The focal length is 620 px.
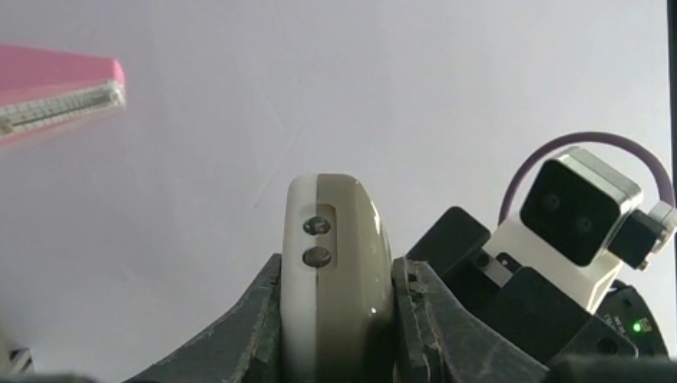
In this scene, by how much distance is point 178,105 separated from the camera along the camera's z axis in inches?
29.63

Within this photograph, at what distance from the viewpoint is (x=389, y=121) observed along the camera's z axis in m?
0.805

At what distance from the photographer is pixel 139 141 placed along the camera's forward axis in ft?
2.465

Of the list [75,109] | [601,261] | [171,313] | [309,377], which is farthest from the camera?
[171,313]

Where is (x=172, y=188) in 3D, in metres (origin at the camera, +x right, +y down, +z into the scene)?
(-0.202, -0.003, 0.768)

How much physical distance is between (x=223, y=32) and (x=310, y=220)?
2.202 ft

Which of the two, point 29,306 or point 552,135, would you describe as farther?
point 552,135

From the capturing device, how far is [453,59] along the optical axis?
80.6cm

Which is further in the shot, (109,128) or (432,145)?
(432,145)

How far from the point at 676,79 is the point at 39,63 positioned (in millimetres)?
2632

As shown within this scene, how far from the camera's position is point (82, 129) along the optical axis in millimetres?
736

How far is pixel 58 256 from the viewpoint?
755mm

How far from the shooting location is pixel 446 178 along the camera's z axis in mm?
833

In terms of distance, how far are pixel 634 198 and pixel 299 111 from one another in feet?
1.821

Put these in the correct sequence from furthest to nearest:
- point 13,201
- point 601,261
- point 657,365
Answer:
point 13,201 > point 601,261 > point 657,365

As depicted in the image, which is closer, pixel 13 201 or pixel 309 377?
pixel 309 377

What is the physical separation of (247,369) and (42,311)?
774 mm

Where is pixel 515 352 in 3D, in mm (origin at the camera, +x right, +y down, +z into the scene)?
(25, 23, 88)

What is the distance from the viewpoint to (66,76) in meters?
0.561

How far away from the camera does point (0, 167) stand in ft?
2.376

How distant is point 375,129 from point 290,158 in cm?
11.5

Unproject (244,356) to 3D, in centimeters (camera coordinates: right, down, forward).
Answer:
(-1.3, 2.3, 8.6)

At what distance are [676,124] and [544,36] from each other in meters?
2.084
